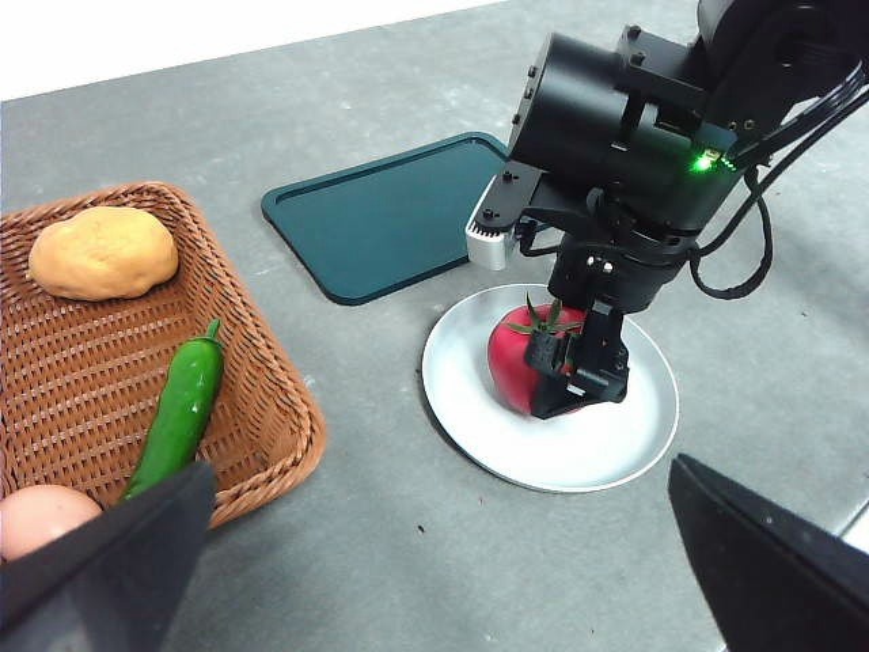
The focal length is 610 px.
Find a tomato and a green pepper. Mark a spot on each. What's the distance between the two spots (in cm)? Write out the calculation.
Tomato: pixel (515, 356), depth ≈ 41.8 cm
Green pepper: pixel (183, 409), depth ≈ 37.8 cm
Gap across the image ≈ 20.9 cm
Depth gap = 41.8 - 37.8 = 4.0 cm
Straight-line distance = sqrt(gap across the image^2 + depth gap^2) = sqrt(20.9^2 + 4.0^2) = 21.3 cm
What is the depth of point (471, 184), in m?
0.62
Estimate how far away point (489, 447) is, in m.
0.42
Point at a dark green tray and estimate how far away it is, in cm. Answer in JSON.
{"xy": [382, 209], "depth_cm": 58.2}
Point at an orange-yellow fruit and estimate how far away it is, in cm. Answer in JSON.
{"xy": [103, 250], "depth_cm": 42.2}
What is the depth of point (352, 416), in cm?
43.2
